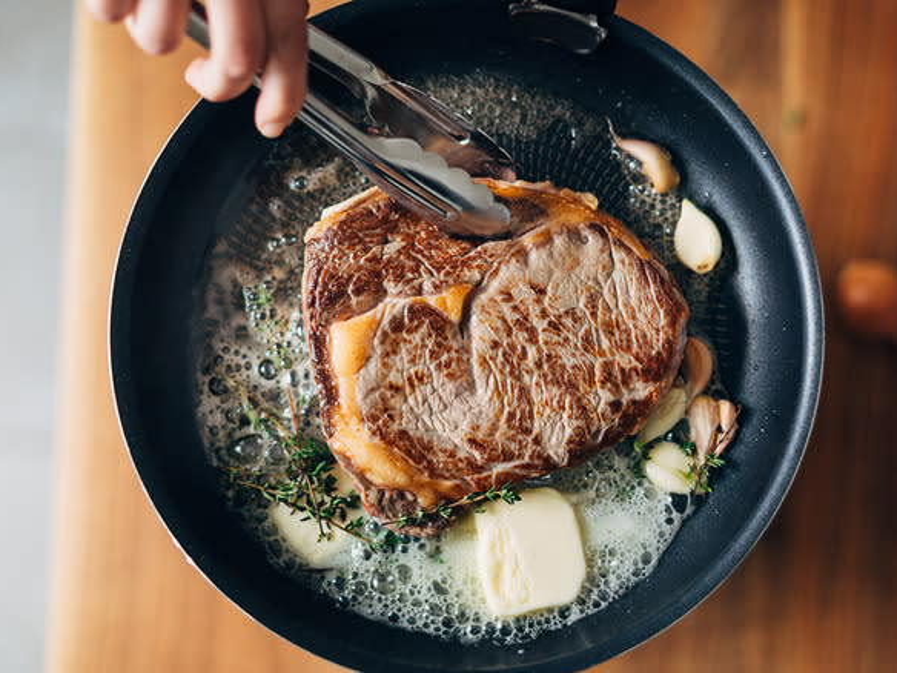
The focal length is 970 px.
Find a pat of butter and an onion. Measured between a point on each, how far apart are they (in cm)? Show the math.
Pat of butter: at (529, 553), depth ≈ 40.2 cm
Onion: at (874, 300), depth ≈ 42.1 cm
Difference across the image ≈ 18.4 cm
Depth difference = 42.1 − 40.2 = 1.9 cm
Straight-line distance = √(difference across the image² + depth difference²) = √(18.4² + 1.9²) = 18.5 cm
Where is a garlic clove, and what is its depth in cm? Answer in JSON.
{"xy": [696, 238], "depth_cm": 41.7}
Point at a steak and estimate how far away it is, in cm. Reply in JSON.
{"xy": [481, 346], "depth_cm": 37.7}
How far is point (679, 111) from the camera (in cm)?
41.4
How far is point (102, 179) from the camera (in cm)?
43.0
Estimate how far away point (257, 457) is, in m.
0.414
